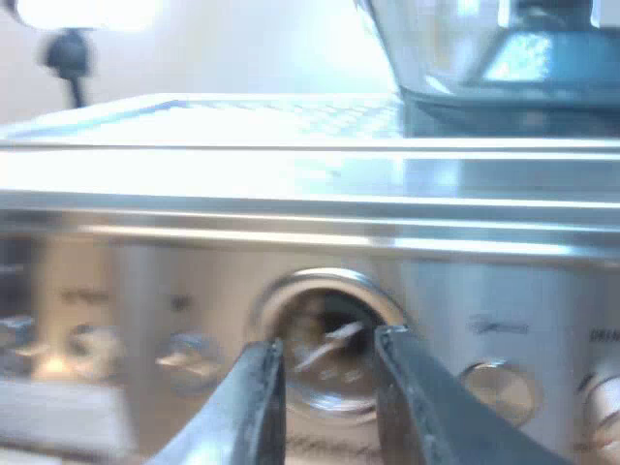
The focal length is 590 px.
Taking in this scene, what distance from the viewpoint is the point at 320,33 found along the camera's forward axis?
0.758m

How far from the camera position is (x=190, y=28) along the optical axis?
78.6 cm

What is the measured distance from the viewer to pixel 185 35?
79.0cm

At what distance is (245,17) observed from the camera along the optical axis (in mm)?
768

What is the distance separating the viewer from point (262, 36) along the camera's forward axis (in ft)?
2.535

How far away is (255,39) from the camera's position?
77.6 cm

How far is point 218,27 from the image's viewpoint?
2.558 ft

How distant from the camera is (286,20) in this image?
2.494 feet

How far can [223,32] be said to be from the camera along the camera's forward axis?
0.781 metres

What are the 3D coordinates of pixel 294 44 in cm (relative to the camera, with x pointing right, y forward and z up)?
(-3.2, 76.9, 25.8)
